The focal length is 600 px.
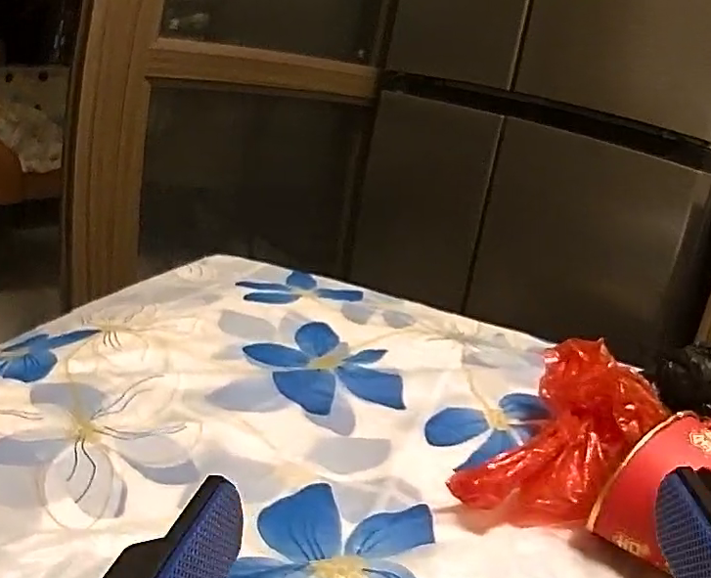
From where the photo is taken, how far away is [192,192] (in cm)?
113.2

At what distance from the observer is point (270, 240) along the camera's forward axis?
4.270 ft

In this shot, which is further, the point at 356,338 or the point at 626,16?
the point at 626,16

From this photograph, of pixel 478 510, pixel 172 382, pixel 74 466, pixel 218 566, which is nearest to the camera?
pixel 218 566

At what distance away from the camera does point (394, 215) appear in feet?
3.969

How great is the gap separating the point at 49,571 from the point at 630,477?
23.0 centimetres

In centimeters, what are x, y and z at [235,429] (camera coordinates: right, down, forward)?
(-5.9, 6.7, 27.9)

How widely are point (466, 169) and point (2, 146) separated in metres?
1.258

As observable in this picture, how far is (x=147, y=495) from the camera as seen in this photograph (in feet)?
0.727

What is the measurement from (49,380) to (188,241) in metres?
0.916

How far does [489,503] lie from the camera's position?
9.39 inches

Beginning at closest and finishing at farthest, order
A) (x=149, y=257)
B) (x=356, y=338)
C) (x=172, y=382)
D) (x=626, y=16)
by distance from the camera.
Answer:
(x=172, y=382) → (x=356, y=338) → (x=626, y=16) → (x=149, y=257)

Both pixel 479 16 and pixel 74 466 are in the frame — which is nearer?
pixel 74 466

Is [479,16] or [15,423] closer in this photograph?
[15,423]

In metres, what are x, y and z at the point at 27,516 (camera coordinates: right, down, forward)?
(-0.129, 0.083, 0.192)

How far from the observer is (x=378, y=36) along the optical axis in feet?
4.037

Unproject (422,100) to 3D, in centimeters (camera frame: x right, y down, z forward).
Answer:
(12.3, -36.8, 111.6)

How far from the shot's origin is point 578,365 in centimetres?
30.4

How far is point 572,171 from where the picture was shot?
87.4 centimetres

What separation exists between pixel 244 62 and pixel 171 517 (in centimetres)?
99.8

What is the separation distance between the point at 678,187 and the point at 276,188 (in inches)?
31.84

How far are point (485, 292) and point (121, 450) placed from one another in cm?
86.2

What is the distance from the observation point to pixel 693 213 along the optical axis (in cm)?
74.4
